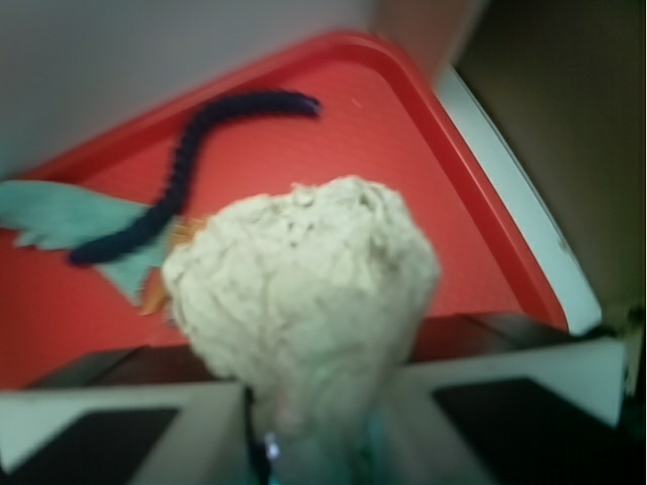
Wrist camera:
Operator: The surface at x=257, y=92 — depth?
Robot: 0.249 m
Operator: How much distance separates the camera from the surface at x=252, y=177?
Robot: 0.245 m
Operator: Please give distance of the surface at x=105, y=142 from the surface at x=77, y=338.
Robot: 0.142 m
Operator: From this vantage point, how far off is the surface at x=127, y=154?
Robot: 0.246 m
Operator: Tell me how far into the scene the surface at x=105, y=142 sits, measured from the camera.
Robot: 0.239 m
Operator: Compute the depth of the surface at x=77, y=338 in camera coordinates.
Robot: 0.220 m
